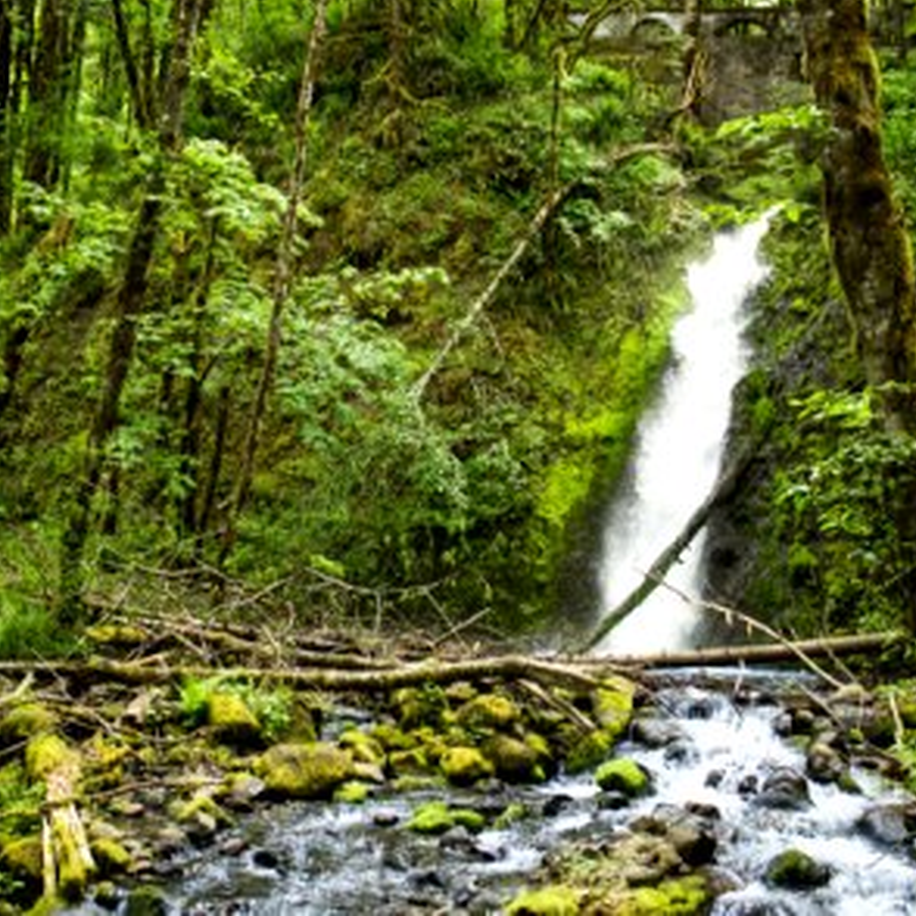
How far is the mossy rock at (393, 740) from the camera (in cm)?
904.7
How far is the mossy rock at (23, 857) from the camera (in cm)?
583.2
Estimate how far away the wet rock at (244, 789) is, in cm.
758.4
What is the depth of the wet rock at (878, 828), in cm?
721.1
